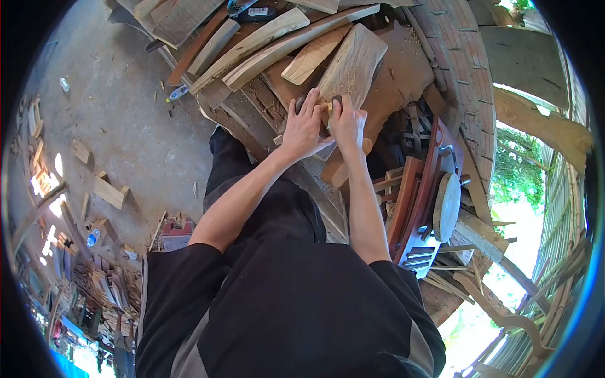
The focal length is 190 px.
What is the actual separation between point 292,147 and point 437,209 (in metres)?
0.574

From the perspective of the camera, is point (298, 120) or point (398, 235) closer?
point (298, 120)

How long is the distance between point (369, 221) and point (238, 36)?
583mm

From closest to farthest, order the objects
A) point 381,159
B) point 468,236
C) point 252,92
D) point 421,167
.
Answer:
point 252,92, point 421,167, point 381,159, point 468,236

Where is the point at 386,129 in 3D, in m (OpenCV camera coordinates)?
(0.424, -0.325, 0.885)

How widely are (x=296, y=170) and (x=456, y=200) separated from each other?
0.740 m

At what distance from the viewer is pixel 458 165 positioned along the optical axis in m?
0.718

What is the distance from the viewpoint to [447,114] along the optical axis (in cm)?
79.5

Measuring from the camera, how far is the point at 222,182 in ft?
1.638

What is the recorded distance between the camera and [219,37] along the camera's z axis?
327 millimetres

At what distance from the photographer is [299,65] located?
1.402ft

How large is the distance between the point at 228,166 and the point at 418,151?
882 mm

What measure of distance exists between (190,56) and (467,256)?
2.856 m

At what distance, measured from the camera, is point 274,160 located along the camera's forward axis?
410 mm

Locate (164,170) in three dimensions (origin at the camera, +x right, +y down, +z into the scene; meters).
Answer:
(-1.031, -0.173, 1.154)

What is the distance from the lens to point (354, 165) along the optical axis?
0.424m

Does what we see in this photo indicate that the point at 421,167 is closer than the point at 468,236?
Yes

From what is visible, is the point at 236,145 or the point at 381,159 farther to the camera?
the point at 381,159

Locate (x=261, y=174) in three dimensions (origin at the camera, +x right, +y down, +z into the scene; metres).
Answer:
(-0.087, -0.038, 0.391)

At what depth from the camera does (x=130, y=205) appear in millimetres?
1128

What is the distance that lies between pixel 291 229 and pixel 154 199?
1.406 m

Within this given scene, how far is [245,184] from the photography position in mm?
372

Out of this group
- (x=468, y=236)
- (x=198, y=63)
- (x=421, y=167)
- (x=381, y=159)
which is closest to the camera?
(x=198, y=63)
